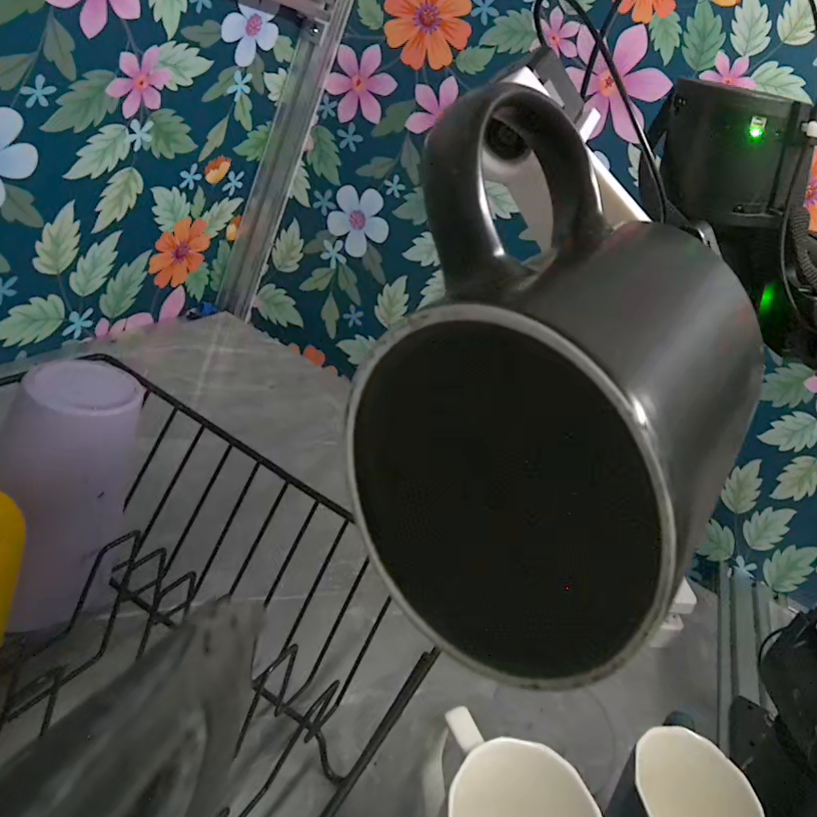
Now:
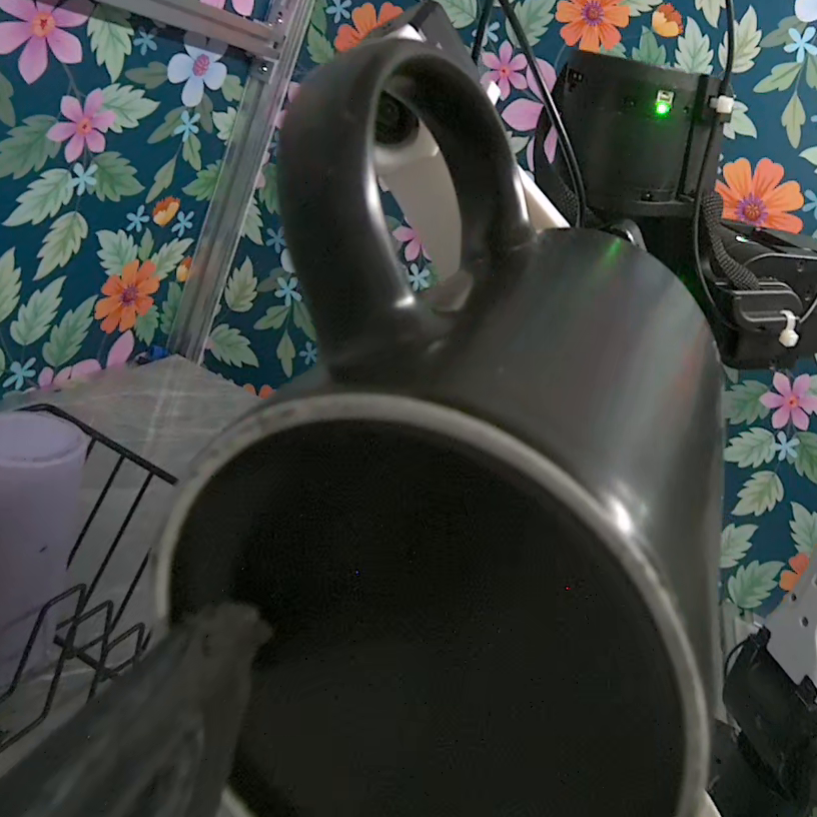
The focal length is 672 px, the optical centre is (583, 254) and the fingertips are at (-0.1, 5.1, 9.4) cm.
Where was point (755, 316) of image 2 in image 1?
out of view
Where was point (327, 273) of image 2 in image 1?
[454, 237]
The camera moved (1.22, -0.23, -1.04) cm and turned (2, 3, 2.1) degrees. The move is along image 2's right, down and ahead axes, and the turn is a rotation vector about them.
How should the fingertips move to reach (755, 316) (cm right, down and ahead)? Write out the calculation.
In image 1: out of view, so can't triangulate
Depth by eye ≈ 30.8 cm
Right of the camera = (x - centre x) × depth / focal length = (755 - 583) × 30.8 / 672 = 7.9 cm
Down from the camera = (y - centre y) × depth / focal length = (316 - 254) × 30.8 / 672 = 2.8 cm
From the fingertips = (right, down, depth) - fingertips = (7.9, 2.8, 30.8) - (-0.1, 5.1, 9.4) = (8.0, -2.3, 21.4) cm
Between the fingers? no
